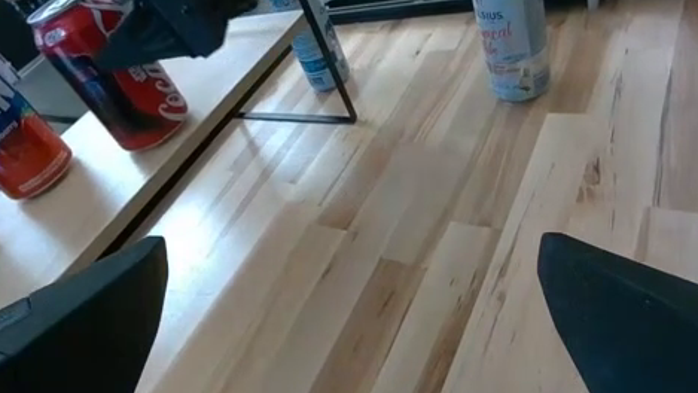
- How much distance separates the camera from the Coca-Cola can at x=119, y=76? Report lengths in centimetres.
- 33.4 cm
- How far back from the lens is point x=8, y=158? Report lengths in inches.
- 14.3 in
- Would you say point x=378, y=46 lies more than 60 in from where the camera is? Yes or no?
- no
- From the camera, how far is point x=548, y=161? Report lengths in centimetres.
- 42.9 cm
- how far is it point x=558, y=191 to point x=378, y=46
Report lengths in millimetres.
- 361 mm
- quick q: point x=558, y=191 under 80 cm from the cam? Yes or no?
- yes
